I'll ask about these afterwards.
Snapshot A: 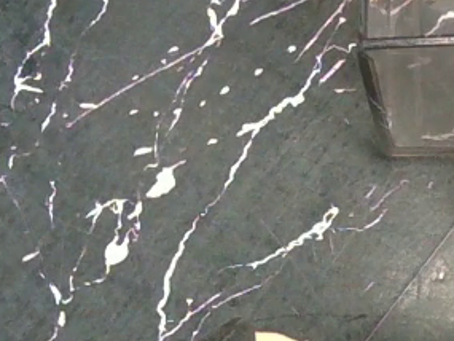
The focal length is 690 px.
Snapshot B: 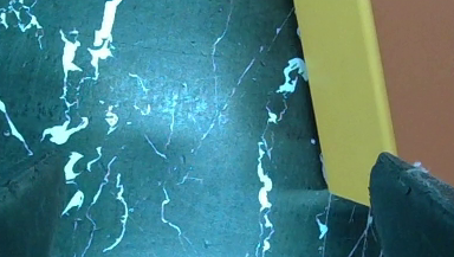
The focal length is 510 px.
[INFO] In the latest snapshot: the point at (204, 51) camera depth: 276 mm
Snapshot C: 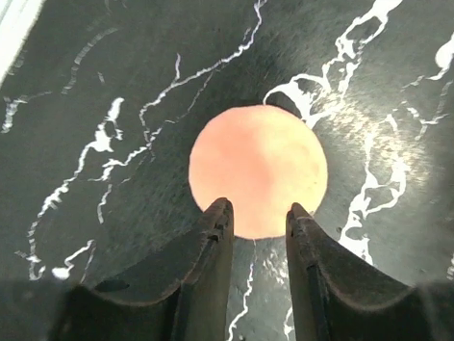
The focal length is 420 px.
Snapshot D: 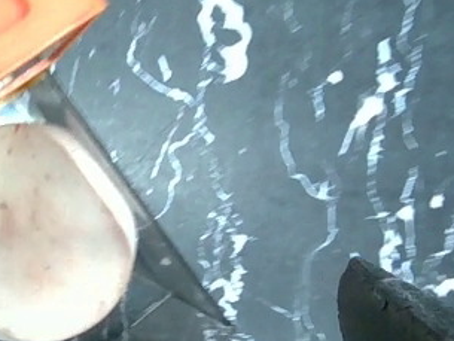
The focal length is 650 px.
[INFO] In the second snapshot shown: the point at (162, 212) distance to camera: 273 mm
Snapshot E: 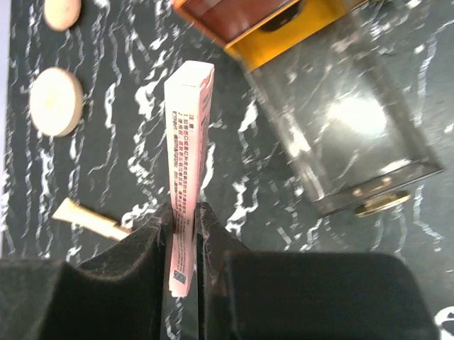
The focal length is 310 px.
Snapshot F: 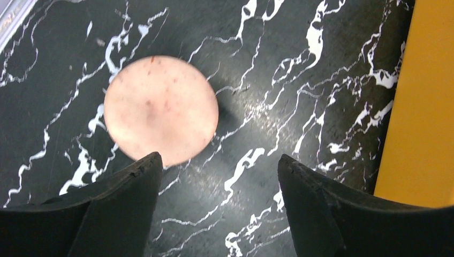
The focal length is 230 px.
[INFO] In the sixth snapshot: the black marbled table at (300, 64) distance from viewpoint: 201 mm
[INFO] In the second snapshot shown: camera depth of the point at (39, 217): 130 mm
